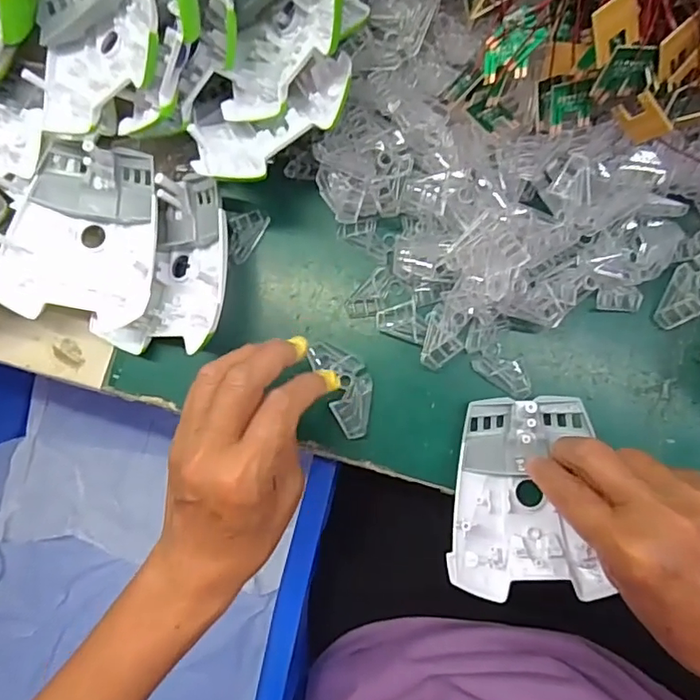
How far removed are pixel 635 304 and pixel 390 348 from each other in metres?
0.152

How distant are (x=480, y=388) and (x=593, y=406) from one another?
0.069m

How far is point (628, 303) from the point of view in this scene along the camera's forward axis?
1.067ft

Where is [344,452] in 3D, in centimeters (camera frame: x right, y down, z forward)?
(-0.4, 6.4, 33.9)

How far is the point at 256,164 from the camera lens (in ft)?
1.004

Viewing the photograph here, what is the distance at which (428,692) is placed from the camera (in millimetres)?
363

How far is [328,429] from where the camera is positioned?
339mm

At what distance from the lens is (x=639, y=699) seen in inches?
14.09

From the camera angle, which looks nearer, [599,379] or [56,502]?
[599,379]

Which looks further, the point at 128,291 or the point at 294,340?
the point at 128,291

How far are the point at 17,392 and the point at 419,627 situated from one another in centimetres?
61.2

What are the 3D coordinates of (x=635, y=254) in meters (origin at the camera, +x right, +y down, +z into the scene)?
(0.172, -0.058, 0.319)

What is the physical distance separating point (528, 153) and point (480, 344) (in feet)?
0.379

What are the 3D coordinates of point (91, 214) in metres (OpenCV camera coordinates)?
(-0.163, -0.085, 0.336)

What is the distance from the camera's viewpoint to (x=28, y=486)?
742mm

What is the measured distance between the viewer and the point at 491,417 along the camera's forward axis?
32.6cm

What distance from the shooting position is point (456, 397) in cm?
33.5

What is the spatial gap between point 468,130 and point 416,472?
8.10 inches

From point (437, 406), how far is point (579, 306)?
0.353 ft

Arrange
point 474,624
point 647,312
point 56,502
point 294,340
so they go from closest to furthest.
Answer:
point 294,340
point 647,312
point 474,624
point 56,502

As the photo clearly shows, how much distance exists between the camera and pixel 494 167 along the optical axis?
0.998 ft

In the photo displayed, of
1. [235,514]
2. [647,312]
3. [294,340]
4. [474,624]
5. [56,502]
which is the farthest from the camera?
[56,502]

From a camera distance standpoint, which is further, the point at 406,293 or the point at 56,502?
the point at 56,502
